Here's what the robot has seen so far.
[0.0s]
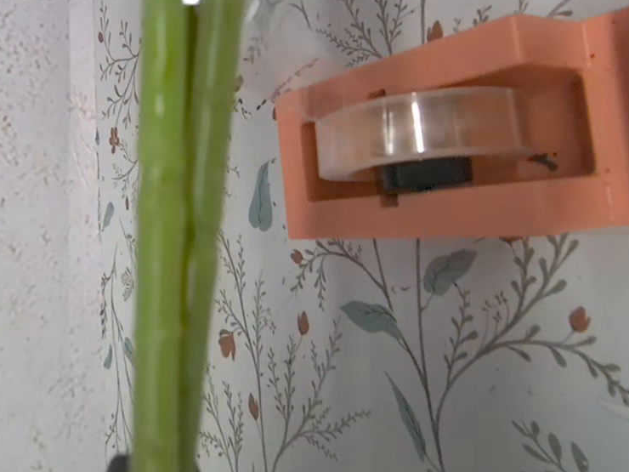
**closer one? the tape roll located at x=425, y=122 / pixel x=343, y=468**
The tape roll located at x=425, y=122

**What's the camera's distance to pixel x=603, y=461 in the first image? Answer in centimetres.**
18.8 cm

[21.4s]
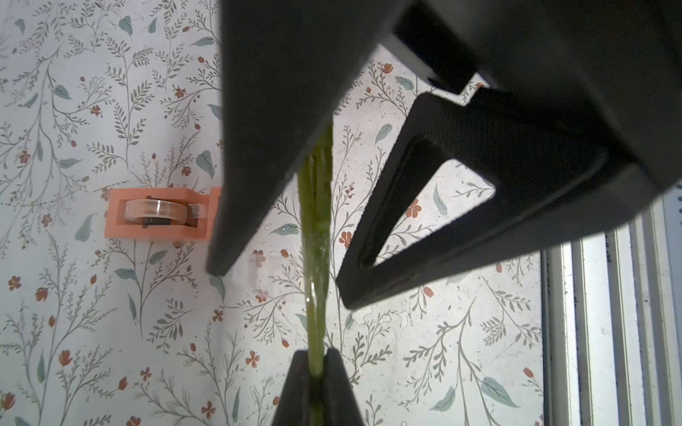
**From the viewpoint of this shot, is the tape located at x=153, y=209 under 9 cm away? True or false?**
False

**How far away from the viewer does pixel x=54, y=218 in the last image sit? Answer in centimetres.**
28.9 cm

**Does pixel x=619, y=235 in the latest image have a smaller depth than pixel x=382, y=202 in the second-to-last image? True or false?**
False

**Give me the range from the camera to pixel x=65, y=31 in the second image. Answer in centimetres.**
33.2 cm

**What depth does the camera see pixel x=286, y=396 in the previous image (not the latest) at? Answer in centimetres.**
29.0 cm

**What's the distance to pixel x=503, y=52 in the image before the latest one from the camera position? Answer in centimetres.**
12.7 cm

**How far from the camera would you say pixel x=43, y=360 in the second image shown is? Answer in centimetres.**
26.2 cm

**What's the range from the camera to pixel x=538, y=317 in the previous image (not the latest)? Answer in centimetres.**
19.4 cm

